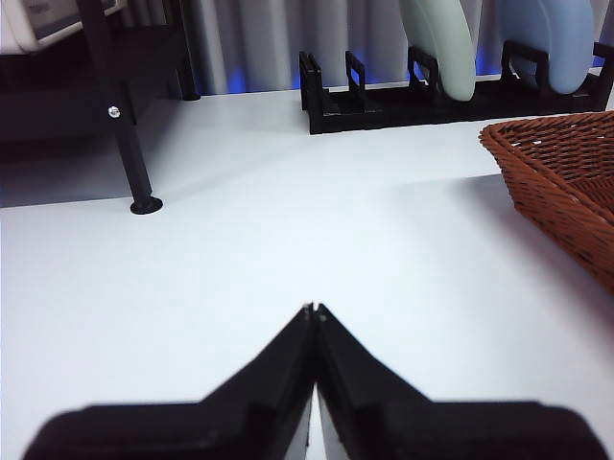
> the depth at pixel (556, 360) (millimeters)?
The depth is 243 millimeters.
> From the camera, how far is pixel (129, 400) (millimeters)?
The depth is 230 millimeters.
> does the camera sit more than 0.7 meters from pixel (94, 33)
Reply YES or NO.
NO
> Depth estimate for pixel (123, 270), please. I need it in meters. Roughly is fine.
That's 0.32 meters.
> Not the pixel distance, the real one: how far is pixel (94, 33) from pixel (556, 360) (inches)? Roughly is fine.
That's roughly 15 inches.
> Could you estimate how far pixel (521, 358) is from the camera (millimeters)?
Maybe 245 millimeters.
